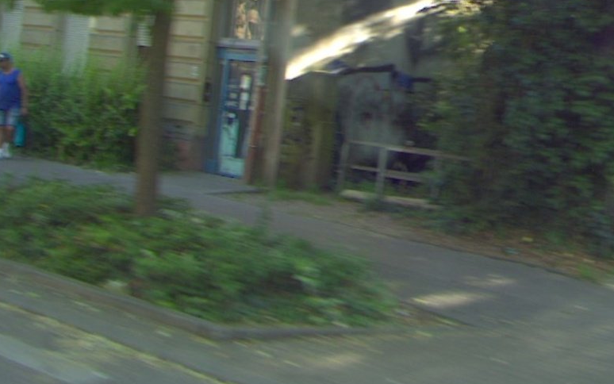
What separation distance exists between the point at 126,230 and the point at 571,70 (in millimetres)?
6092

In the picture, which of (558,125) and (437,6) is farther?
(437,6)

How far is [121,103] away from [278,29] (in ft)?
9.65

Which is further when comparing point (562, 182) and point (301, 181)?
point (301, 181)

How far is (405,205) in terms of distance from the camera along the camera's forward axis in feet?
42.0

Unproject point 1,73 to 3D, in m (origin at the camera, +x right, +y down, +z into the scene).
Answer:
(-5.08, -1.98, 14.69)

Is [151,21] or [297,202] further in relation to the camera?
[297,202]

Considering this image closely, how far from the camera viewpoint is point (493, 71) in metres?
10.8

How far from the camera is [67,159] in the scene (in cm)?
1499

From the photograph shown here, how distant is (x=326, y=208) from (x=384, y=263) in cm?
442

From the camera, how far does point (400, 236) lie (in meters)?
10.7

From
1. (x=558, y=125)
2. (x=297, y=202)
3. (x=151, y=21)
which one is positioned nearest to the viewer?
(x=151, y=21)

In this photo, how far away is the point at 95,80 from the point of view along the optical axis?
14913 mm

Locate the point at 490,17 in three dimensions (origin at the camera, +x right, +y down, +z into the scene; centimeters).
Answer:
(257, -238, 1072)

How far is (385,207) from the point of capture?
503 inches

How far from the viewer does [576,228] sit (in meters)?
10.5

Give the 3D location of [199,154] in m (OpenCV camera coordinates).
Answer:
(-1.93, -0.69, 15.41)

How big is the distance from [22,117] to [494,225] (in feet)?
27.9

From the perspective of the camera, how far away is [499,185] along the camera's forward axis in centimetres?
1086

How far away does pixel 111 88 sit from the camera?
583 inches

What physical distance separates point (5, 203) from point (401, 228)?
5.24 metres

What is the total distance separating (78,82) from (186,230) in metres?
9.53

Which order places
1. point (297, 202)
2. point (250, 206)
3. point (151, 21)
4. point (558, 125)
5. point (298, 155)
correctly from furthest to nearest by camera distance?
point (298, 155) > point (297, 202) > point (250, 206) > point (558, 125) > point (151, 21)
